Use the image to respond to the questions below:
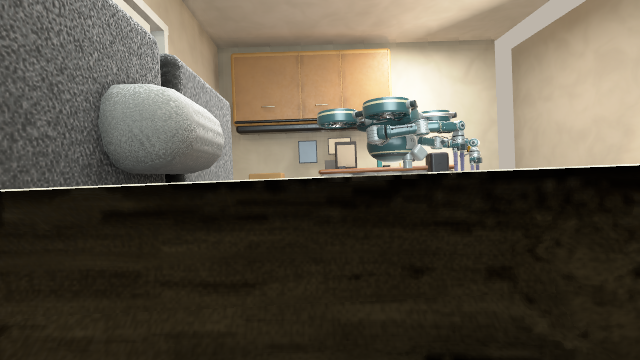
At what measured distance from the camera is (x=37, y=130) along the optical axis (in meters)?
0.58

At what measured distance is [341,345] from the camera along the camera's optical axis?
225 millimetres

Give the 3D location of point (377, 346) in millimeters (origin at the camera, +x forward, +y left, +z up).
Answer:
(224, -41, -118)

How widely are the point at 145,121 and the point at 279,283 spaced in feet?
2.21

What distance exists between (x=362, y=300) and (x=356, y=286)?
1.1 centimetres

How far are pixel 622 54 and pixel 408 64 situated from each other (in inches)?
96.74

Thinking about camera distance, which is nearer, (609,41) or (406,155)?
(406,155)

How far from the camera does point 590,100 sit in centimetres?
389.0

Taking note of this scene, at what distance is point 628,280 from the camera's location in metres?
0.21

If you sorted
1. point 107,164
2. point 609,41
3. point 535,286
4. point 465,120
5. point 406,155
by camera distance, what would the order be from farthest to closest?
point 465,120
point 609,41
point 406,155
point 107,164
point 535,286

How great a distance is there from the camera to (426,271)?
0.830 feet

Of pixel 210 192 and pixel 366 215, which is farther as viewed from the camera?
pixel 366 215

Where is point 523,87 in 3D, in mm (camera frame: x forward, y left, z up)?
(5096, -3270, 1486)

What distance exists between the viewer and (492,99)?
495.9cm

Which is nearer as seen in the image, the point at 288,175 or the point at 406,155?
the point at 406,155

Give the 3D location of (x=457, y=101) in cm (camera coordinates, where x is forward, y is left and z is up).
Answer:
(494.7, -214.5, 122.4)

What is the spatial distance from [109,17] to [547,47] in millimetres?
5539

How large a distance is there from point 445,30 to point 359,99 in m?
1.58

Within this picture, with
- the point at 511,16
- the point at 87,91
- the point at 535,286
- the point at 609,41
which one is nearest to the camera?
the point at 535,286

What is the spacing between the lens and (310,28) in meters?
4.34

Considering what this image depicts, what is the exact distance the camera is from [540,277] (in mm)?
247

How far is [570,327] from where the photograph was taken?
0.739 feet

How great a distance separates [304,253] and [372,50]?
4.86 metres
